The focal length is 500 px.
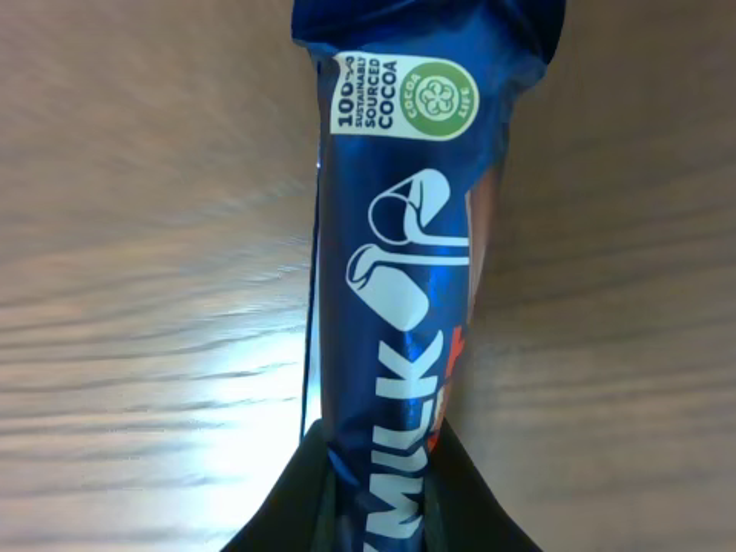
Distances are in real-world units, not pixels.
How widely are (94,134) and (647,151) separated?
12.5 centimetres

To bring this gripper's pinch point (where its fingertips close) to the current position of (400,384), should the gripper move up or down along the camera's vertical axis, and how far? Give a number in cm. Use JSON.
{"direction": "up", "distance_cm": 1.9}

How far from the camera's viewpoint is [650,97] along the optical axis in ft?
0.335

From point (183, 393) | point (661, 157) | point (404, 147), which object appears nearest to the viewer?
point (404, 147)

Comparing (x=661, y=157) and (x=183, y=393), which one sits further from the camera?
(x=183, y=393)

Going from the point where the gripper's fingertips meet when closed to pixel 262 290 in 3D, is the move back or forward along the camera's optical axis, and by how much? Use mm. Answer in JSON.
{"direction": "forward", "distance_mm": 28}

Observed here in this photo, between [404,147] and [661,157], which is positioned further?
[661,157]

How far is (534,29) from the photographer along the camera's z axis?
7.7 cm

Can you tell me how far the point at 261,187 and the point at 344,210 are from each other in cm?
5.1

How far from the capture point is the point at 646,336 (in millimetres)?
115

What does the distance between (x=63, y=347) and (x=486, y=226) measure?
0.118 metres

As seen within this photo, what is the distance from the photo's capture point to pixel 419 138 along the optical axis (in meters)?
0.069

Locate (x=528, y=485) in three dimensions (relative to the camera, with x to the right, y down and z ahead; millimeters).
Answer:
(41, 54, 128)

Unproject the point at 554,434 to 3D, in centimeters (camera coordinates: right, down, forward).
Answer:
(4.6, 4.0, 12.3)

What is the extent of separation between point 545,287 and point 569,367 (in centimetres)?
2.1

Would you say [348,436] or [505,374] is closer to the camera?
[348,436]

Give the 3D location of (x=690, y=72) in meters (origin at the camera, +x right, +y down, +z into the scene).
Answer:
(0.066, -0.042, 0.100)

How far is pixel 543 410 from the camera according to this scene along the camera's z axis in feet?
0.400

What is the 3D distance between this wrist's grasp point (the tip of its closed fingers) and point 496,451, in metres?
0.046

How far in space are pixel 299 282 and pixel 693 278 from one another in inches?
3.55

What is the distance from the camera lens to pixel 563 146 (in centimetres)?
10.6

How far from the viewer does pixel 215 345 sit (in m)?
0.128

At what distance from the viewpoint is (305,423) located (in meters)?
0.130

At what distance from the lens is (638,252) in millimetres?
110

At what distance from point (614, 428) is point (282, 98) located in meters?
0.111

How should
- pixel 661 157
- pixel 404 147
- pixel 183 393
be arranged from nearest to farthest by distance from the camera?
pixel 404 147
pixel 661 157
pixel 183 393

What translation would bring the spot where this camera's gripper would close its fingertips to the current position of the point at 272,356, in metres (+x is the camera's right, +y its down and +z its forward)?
(-0.025, -0.014, 0.031)
